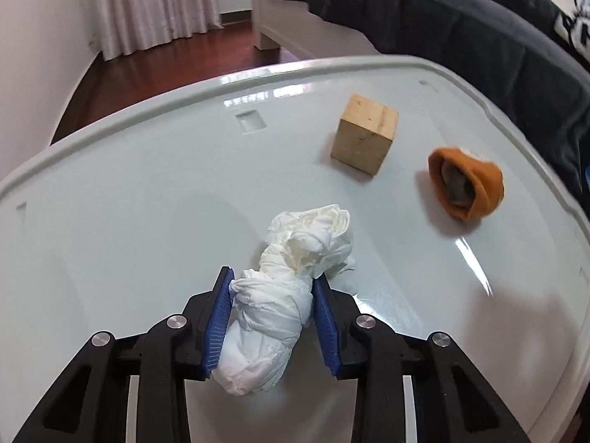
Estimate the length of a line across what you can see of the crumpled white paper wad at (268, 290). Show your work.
True size ≈ 3.2 cm
Edges: (242, 274), (310, 316)
Size in the image = √((310 - 242)² + (316 - 274)²) = 80 px
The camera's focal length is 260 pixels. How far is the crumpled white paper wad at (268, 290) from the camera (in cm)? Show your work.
Depth = focal length · true size / size in the image = 260 · 3.2 / 80 = 10.4 cm
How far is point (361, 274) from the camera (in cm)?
12.5
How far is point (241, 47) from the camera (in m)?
1.199
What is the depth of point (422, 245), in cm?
13.3
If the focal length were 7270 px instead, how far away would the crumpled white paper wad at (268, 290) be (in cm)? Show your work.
Depth = focal length · true size / size in the image = 7270 · 3.2 / 80 = 290.8 cm
